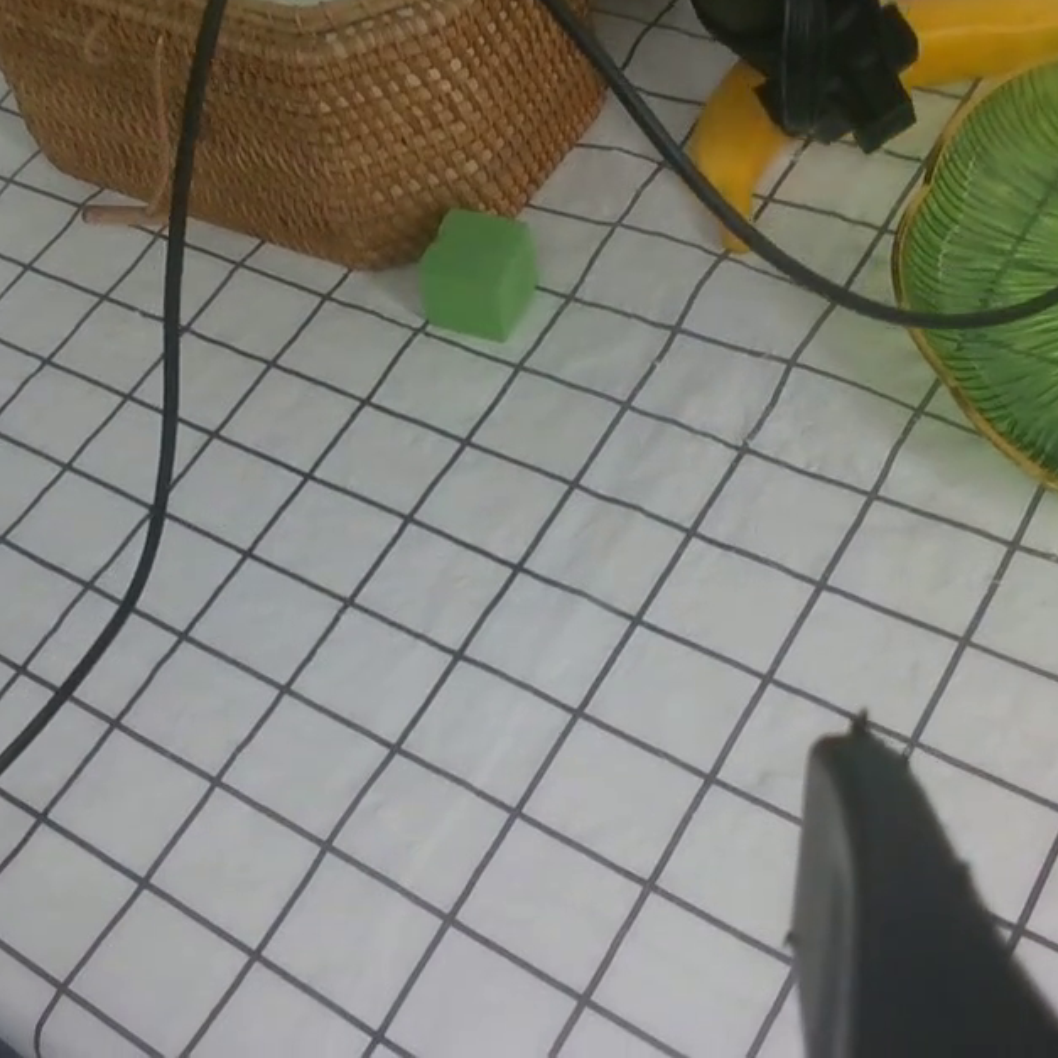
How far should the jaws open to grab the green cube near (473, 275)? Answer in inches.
Just about 1.9 in.
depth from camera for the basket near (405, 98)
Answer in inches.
I'd say 22.6 in.
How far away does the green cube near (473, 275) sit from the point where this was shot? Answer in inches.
Somewhere near 23.3 in.
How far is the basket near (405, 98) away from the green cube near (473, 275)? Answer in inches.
Approximately 2.8 in.
